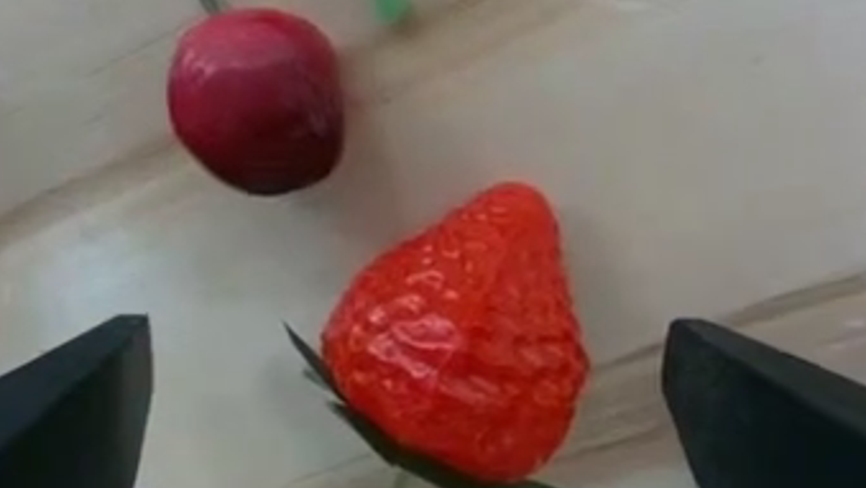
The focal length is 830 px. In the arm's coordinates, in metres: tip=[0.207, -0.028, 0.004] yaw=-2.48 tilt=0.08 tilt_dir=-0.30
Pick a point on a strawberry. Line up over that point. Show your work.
Strawberry: at (463, 335)
Where the gripper would land: (413, 351)
Gap right in the picture ≈ 0.004 m
Gap up in the picture ≈ 0.011 m
Picture right, in the arm's axes = (cos(yaw), sin(yaw)) = (cos(-2.48), sin(-2.48)) = (-0.789, -0.614)
Picture up, in the arm's axes = (-sin(yaw), cos(yaw)) = (0.614, -0.789)
Move = gap right × picture right + gap up × picture up = 0.004 × (-0.789, -0.614) + 0.011 × (0.614, -0.789) = (0.004, -0.011) m
New position = tip + move = (0.207, -0.028) + (0.004, -0.011) = (0.211, -0.039) m
Length of the move = √(0.004² + (-0.011)²) = 0.012 m
Lined up already (within 0.02 m)? 0.012 < 0.02, so yes
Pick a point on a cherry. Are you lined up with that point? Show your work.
Cherry: at (256, 98)
Where the gripper would land: (413, 351)
Gap right in the picture ≈ -0.019 m
Gap up in the picture ≈ 0.035 m
Picture right, in the arm's axes = (cos(yaw), sin(yaw)) = (cos(-2.48), sin(-2.48)) = (-0.789, -0.614)
Picture up, in the arm's axes = (-sin(yaw), cos(yaw)) = (0.614, -0.789)
Move = gap right × picture right + gap up × picture up = -0.019 × (-0.789, -0.614) + 0.035 × (0.614, -0.789) = (0.036, -0.016) m
New position = tip + move = (0.207, -0.028) + (0.036, -0.016) = (0.243, -0.044) m
Length of the move = √(0.036² + (-0.016)²) = 0.039 m
Lined up (within 0.02 m)? 0.039 ≥ 0.02, so no
